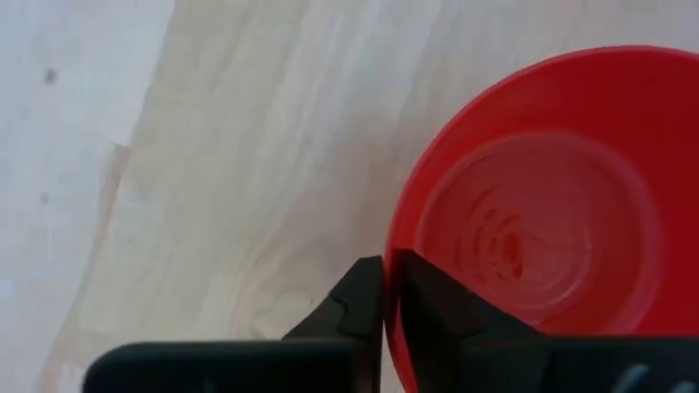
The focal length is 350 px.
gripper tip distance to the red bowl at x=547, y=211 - 0.065 metres
